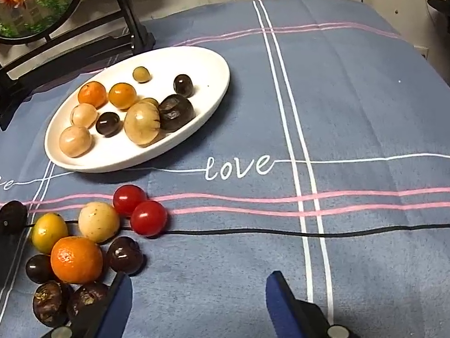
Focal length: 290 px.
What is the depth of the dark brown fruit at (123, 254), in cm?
23.8
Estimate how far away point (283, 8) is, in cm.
43.0
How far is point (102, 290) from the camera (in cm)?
21.0
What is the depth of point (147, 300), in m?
0.214
